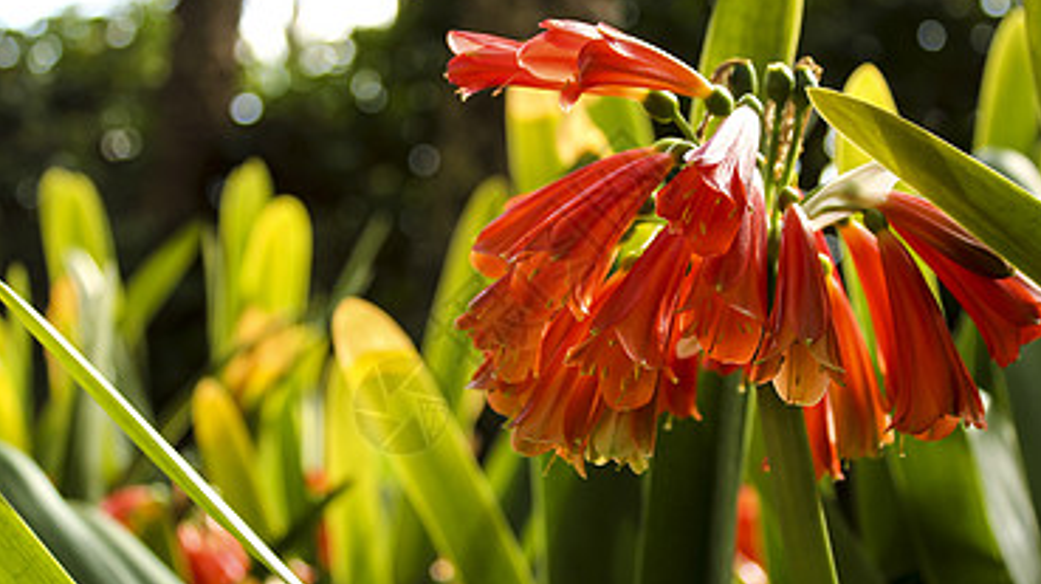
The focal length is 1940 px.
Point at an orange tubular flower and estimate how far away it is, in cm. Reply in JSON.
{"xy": [568, 63], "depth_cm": 35.2}
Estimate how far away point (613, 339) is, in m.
0.336
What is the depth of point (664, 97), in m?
0.365
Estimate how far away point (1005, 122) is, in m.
0.585
